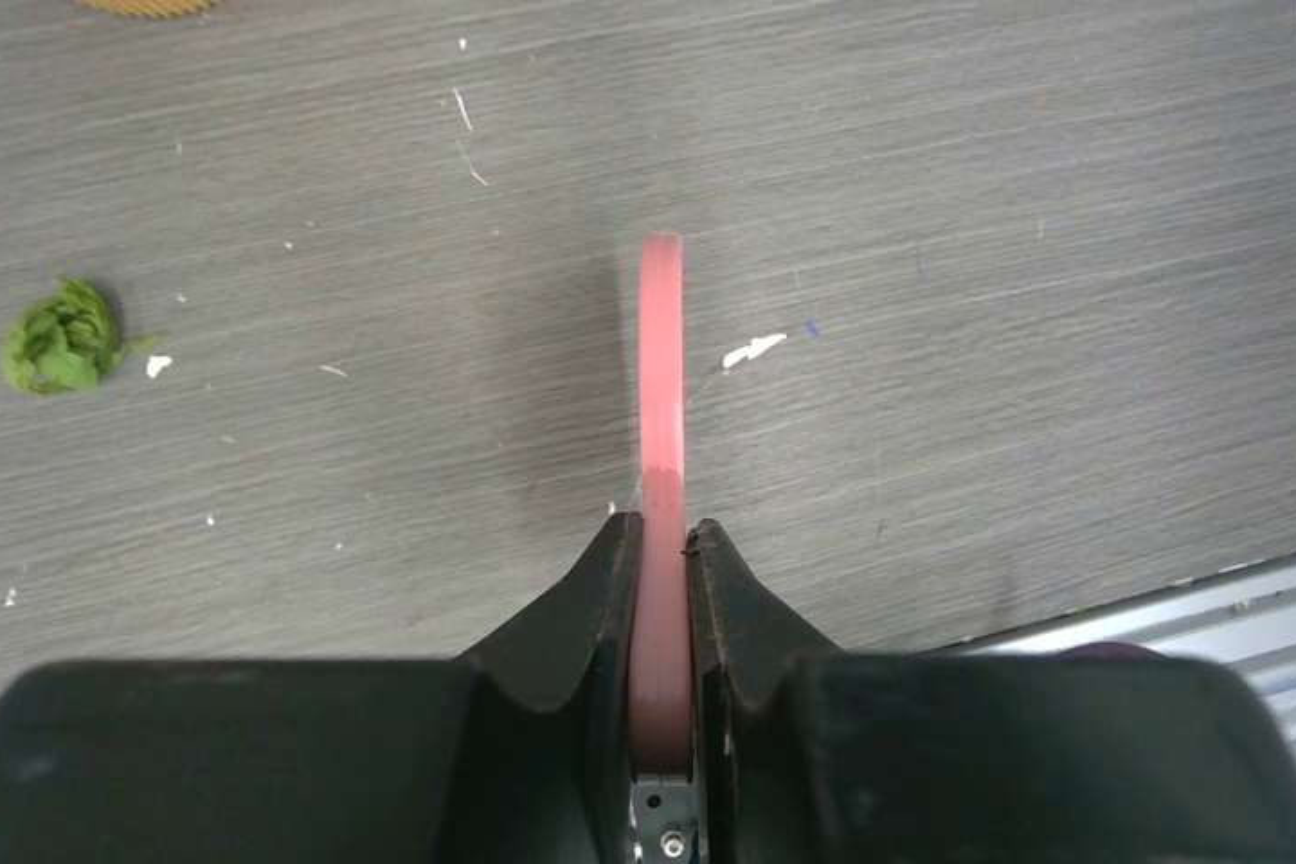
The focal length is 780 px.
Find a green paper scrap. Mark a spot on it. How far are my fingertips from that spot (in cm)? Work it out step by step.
Where the fingertips would meet: at (660, 536), depth ≈ 14.9 cm
Green paper scrap: at (63, 346), depth ≈ 26.9 cm
Forward = object depth − fingertip depth = 26.9 − 14.9 = 12.0 cm
Right of the fingertips ≈ -21.1 cm
Down from the fingertips ≈ -5.1 cm
Distance = √(forward² + right² + down²) = √(12.0² + (-21.1)² + (-5.1)²) = 24.8 cm
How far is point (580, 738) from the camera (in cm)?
6.4
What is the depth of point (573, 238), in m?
0.314
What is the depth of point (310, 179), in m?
0.297
